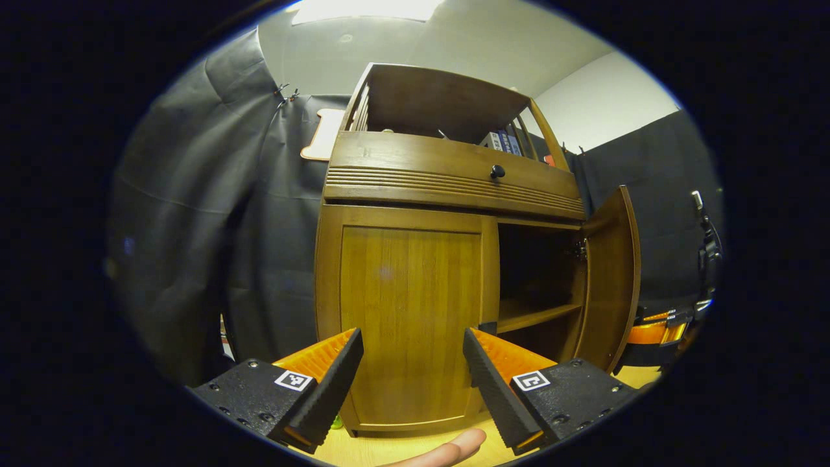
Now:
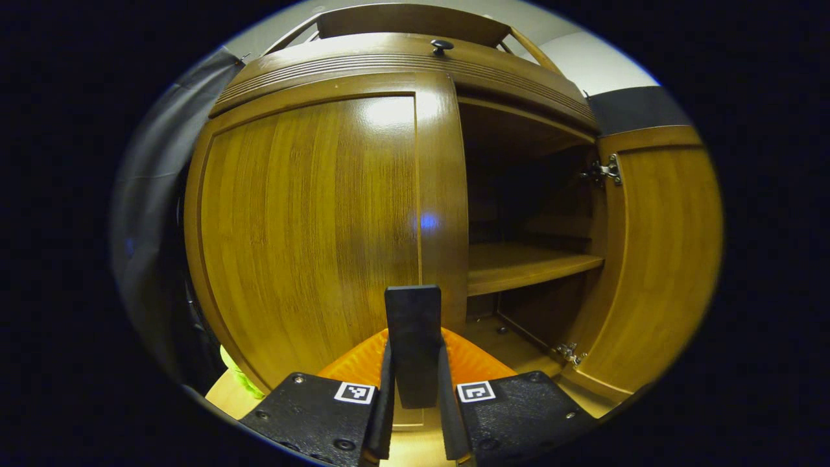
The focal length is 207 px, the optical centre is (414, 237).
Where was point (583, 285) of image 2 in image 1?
[566, 325]
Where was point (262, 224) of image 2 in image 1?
[406, 299]
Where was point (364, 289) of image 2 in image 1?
[460, 331]
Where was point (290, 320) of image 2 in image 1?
[414, 353]
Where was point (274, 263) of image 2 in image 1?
[412, 321]
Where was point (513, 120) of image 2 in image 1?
[529, 227]
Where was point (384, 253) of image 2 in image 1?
[471, 313]
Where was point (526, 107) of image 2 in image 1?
[539, 219]
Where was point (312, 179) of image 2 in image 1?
[438, 276]
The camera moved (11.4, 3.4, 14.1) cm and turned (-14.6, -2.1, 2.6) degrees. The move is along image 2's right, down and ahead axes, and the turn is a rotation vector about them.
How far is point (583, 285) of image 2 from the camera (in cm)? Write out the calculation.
Match in image 1: (566, 325)
Lens distortion: too large to triangulate
Depth ≈ 24.8 cm
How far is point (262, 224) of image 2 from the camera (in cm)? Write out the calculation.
Match in image 1: (406, 299)
Lens distortion: too large to triangulate
Depth ≈ 12.3 cm
